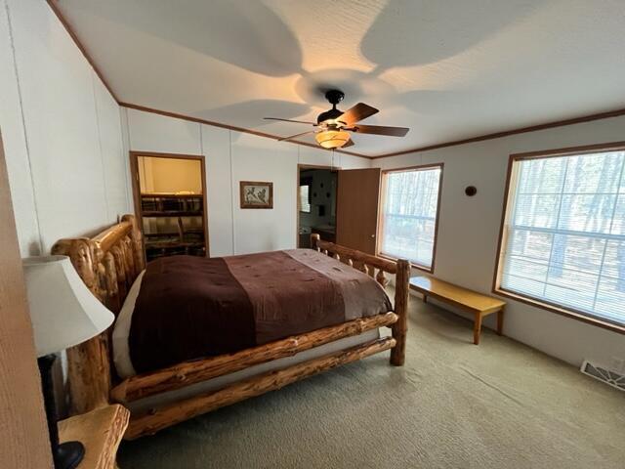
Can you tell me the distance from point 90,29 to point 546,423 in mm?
4100

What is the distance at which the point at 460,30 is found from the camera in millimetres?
1418

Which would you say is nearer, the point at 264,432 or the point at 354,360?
the point at 264,432

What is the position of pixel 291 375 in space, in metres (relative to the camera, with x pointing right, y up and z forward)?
(-0.16, -1.07, 1.94)

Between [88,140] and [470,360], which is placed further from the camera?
[470,360]

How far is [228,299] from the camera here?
177cm

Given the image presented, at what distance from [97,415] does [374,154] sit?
476 cm

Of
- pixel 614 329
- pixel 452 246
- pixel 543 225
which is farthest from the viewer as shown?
pixel 452 246

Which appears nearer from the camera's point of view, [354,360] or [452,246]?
[354,360]

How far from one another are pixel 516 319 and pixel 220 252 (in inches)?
151

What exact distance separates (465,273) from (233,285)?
9.86 feet

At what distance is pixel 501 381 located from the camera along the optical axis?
2256 millimetres

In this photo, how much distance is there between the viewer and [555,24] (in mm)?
1313

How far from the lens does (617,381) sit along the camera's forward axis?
7.20 ft

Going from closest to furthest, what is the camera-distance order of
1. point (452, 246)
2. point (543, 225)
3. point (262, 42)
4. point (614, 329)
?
1. point (262, 42)
2. point (614, 329)
3. point (543, 225)
4. point (452, 246)

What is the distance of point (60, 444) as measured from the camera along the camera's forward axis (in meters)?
0.89

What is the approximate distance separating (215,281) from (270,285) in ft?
1.46

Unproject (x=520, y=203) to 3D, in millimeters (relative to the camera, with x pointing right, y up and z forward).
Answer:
(2347, 346, 2885)

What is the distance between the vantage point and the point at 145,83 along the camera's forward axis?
241 centimetres

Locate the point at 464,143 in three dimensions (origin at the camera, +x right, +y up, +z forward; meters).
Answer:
(1.98, 1.19, 3.34)

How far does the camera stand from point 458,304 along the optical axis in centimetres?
294

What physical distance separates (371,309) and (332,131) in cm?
160

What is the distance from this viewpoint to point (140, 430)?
1.49 meters
